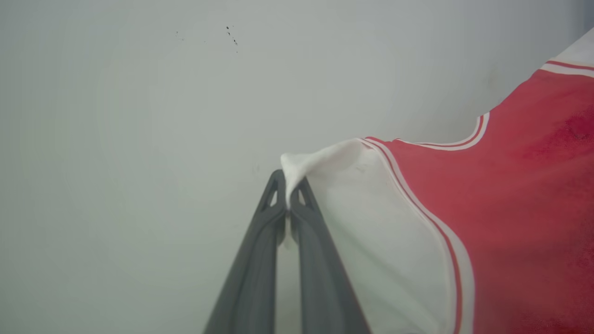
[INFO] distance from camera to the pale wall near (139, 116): 40.5 centimeters.
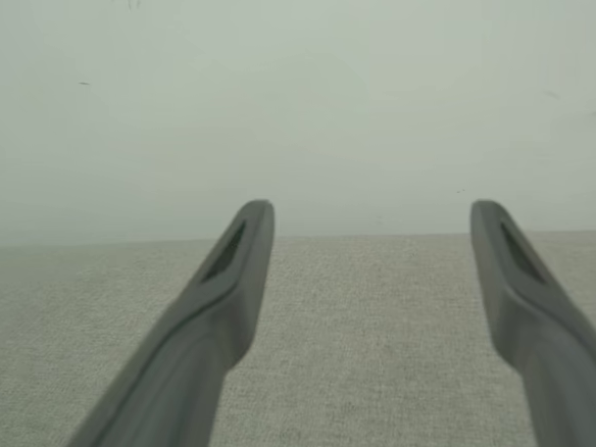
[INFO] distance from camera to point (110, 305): 44.4 centimeters.
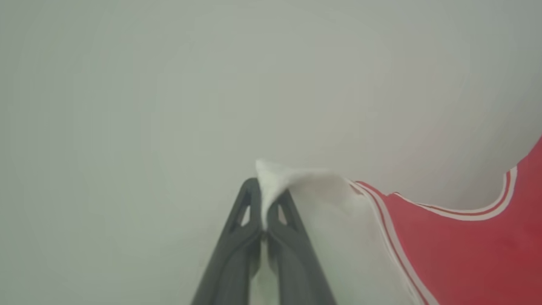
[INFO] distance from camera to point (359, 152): 29.5 centimeters.
